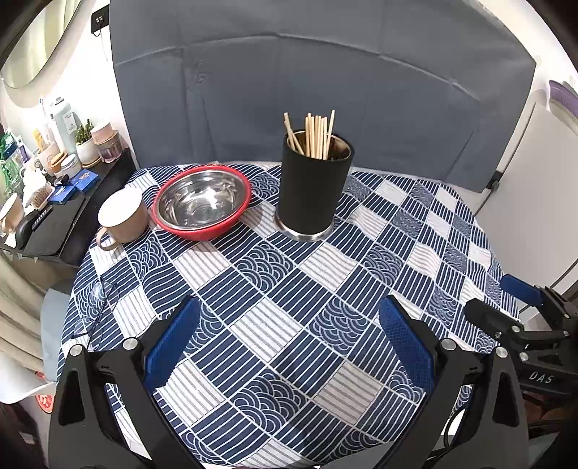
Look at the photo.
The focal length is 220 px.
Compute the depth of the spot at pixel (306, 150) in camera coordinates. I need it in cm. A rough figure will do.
35 centimeters, roughly.
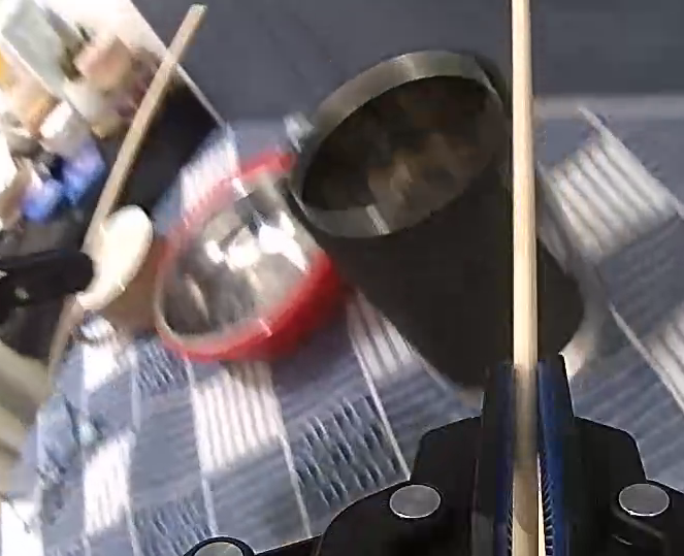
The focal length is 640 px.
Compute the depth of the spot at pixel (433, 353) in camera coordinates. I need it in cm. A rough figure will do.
32 centimeters, roughly.
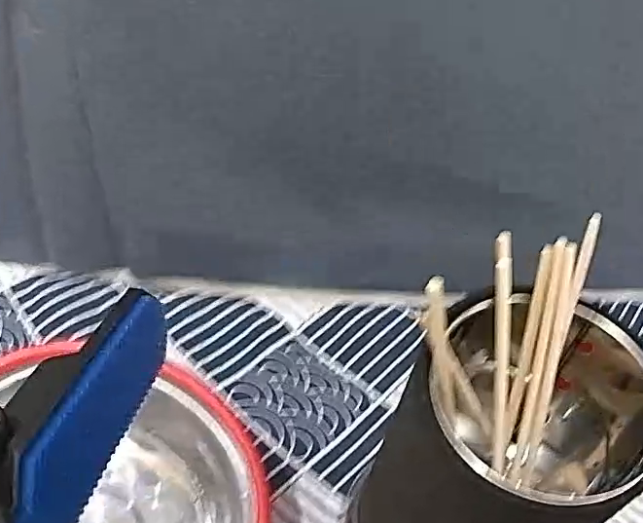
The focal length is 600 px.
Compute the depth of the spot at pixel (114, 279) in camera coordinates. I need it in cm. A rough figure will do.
43 centimeters, roughly.
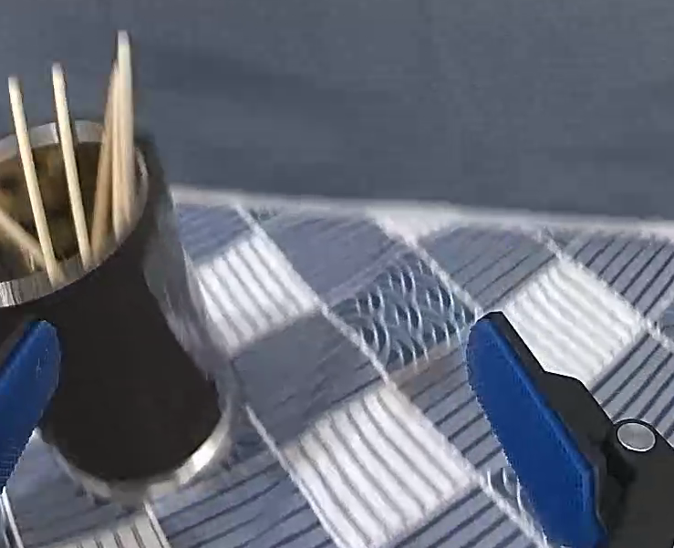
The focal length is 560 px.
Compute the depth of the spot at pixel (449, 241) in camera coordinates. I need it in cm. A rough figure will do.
38 centimeters, roughly.
